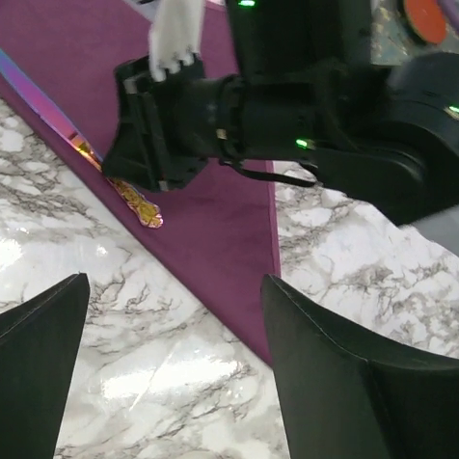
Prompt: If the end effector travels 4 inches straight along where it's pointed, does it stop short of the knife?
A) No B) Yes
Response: B

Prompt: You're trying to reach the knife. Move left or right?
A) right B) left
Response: B

